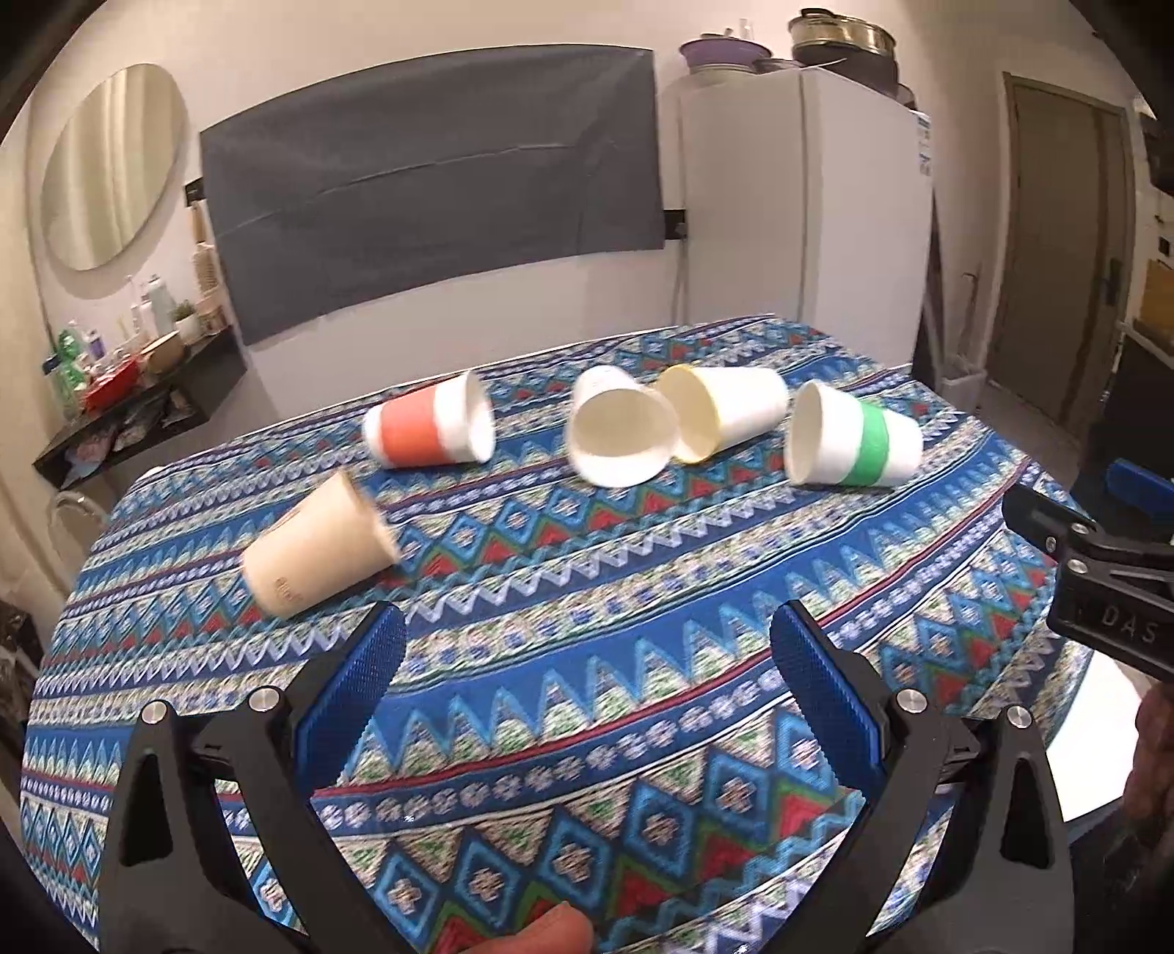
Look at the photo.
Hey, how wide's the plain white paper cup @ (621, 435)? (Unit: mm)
75
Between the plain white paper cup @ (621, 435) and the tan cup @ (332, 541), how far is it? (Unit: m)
0.194
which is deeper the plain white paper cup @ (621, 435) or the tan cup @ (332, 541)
plain white paper cup
